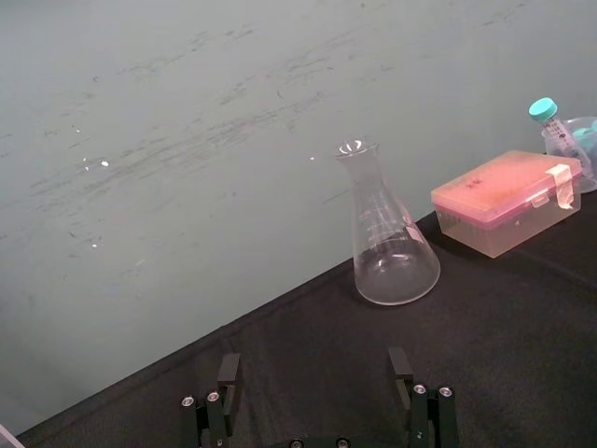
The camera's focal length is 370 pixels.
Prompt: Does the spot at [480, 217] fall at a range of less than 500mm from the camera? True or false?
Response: true

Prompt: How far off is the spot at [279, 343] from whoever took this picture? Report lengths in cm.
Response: 35.8

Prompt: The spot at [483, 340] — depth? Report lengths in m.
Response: 0.262

